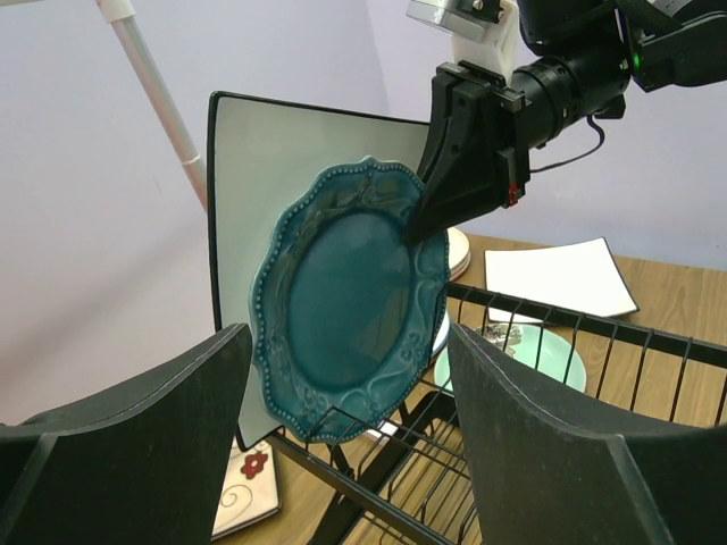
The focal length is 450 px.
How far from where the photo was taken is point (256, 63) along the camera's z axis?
0.707 metres

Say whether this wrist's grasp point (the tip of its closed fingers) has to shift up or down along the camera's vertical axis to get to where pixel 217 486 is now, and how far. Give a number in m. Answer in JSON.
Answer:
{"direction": "down", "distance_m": 0.037}

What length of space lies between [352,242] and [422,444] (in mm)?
326

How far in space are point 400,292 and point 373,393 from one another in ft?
0.274

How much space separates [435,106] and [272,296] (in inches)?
7.16

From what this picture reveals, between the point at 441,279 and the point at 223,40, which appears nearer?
the point at 441,279

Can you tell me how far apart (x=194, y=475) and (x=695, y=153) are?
2.778 feet

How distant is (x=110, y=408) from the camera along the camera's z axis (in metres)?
0.079

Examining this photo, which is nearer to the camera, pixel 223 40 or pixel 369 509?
pixel 369 509

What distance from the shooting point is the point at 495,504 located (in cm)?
9.8

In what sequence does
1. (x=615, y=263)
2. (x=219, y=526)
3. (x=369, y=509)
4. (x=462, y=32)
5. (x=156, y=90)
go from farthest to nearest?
(x=615, y=263) → (x=219, y=526) → (x=156, y=90) → (x=462, y=32) → (x=369, y=509)

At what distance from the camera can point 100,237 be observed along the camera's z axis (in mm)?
586

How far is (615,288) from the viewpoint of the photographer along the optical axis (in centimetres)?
69.3

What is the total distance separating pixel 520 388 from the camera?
88 mm

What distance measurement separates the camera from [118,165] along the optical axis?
1.915 ft

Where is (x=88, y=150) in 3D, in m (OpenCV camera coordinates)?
(-0.351, -0.161, 0.554)

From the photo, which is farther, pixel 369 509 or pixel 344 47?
pixel 344 47

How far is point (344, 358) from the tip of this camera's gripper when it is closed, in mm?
185

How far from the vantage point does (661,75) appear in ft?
0.972

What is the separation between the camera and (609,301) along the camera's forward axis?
26.54 inches

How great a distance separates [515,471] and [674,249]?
2.888ft

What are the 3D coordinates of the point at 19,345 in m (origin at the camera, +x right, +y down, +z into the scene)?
(-0.426, 0.083, 0.540)

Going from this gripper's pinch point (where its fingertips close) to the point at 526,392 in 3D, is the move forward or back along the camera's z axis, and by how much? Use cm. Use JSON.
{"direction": "back", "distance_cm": 6.2}

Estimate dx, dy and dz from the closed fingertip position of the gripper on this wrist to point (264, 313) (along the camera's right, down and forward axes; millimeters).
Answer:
(-53, 2, 110)

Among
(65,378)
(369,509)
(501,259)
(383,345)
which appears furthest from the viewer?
(501,259)

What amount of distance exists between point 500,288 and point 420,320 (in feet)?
1.373

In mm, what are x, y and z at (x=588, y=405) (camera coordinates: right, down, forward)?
(40, 23, 79)
